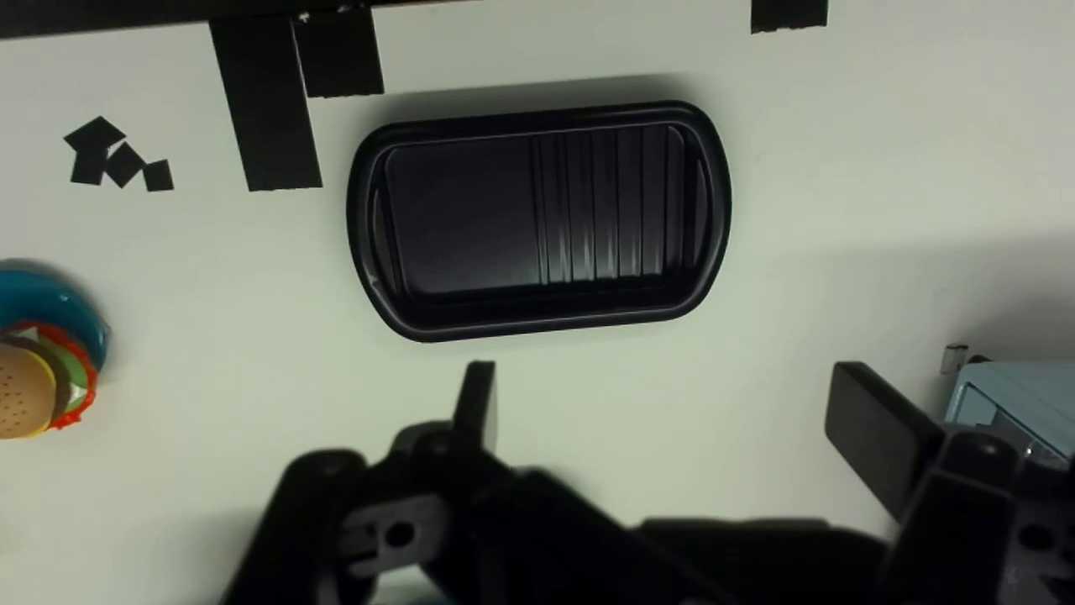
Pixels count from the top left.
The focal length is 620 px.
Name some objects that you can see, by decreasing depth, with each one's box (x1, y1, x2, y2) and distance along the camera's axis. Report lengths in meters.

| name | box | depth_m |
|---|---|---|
| black rectangular tray | [347, 102, 731, 342] | 0.441 |
| blue plate | [0, 271, 107, 371] | 0.432 |

